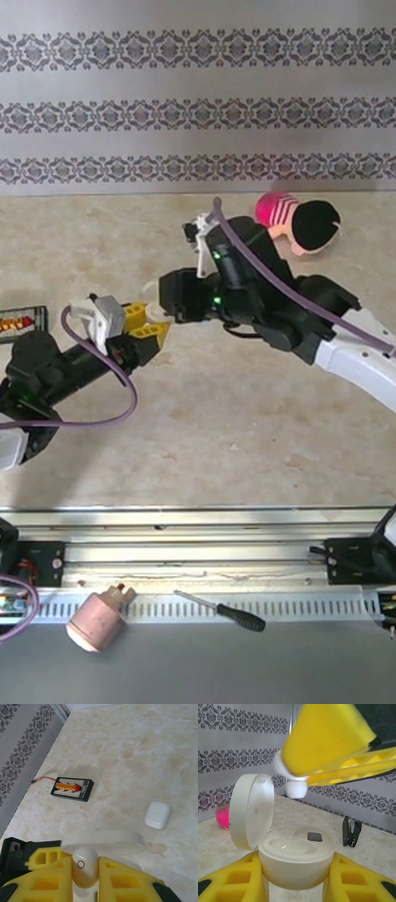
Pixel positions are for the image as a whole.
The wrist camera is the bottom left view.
<question>How far is the fingertip position from the closed white case at [157, 815]?</question>
<answer>300 mm away.</answer>
